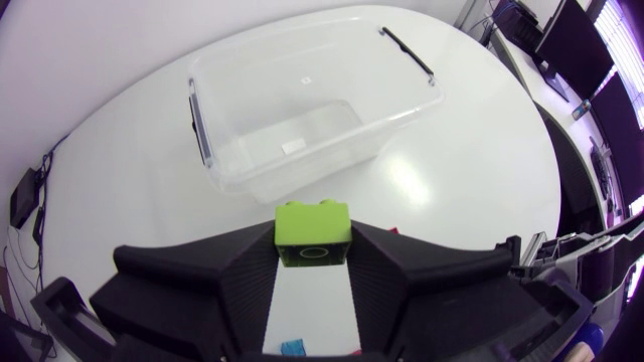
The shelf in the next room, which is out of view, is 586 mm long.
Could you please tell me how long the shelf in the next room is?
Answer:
The shelf in the next room is 586 mm long.
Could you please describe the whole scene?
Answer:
A black two-fingered gripper holds a lime green block above a white table with rounded edges. A clear plastic container sits further back on the table, and small bits of blue and red can be seen near the gripper. Monitors stand on another desk at the upper right, and some cables and dark equipment are at the left edge.
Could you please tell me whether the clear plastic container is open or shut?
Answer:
The clear plastic container is open.
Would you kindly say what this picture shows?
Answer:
It shows a gripper holding a green block over a white table with a clear plastic container on it.
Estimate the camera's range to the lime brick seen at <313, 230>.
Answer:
3.6 inches.
